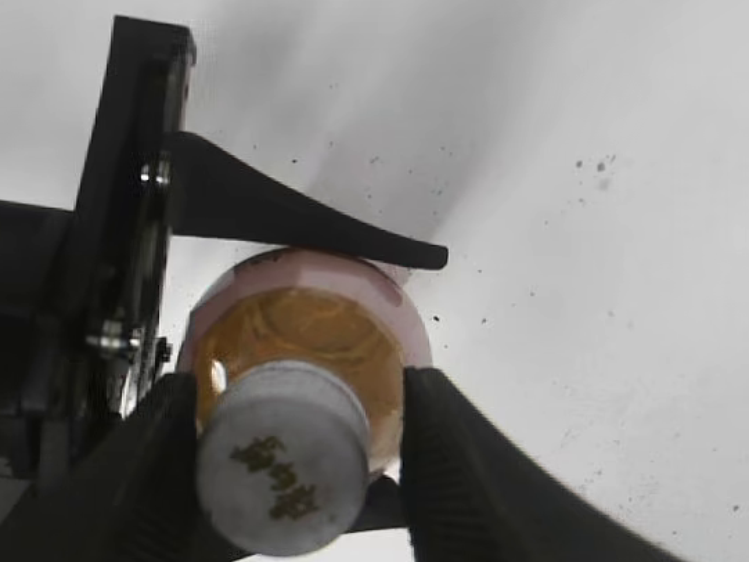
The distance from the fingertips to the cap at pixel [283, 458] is 1.8 cm.
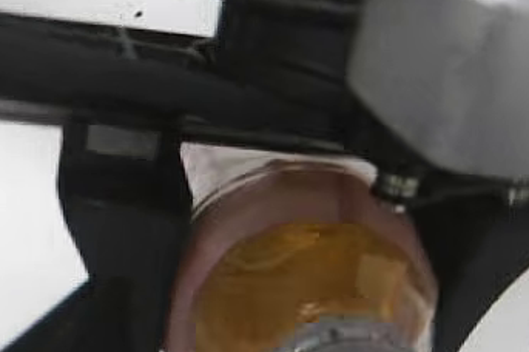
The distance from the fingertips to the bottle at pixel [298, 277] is 2.5 cm.
